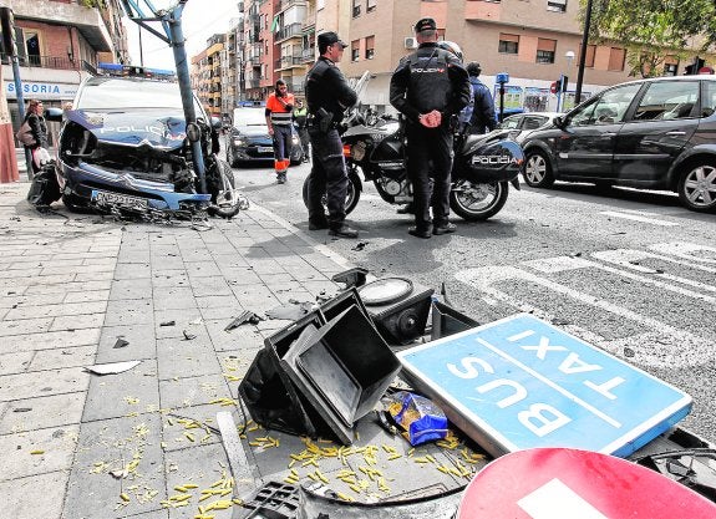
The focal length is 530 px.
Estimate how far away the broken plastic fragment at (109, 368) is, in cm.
281.8
